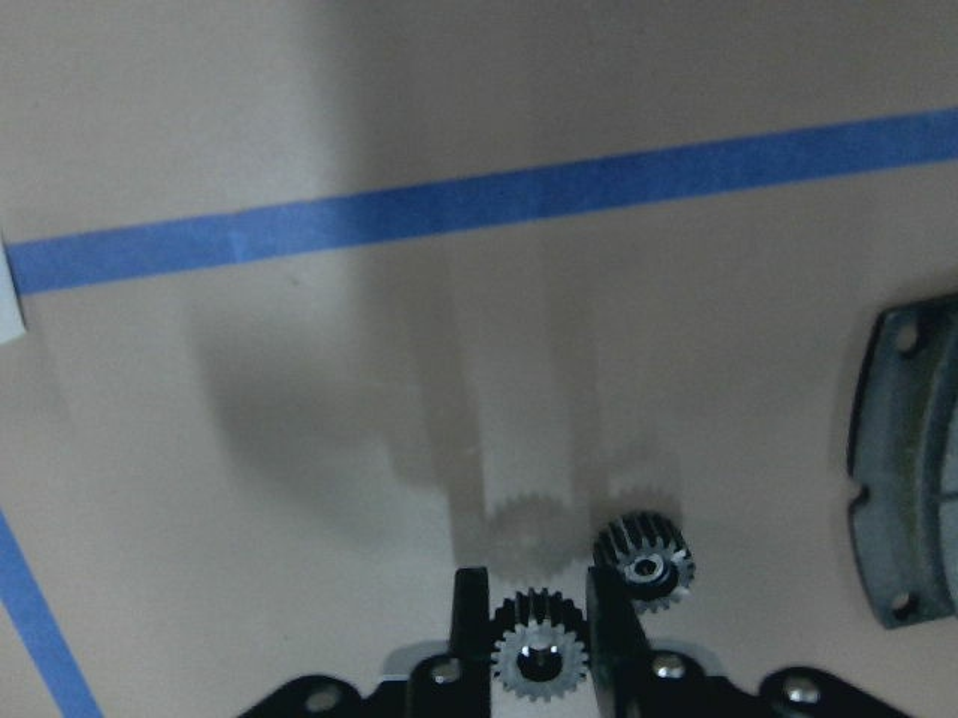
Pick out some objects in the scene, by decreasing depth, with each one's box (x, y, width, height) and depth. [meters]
1. blue tape strip: [0, 512, 102, 206]; 0.161 m
2. dark metal bracket: [849, 296, 109, 332]; 0.153 m
3. white plastic piece: [0, 238, 25, 106]; 0.133 m
4. blue tape strip: [7, 108, 951, 187]; 0.133 m

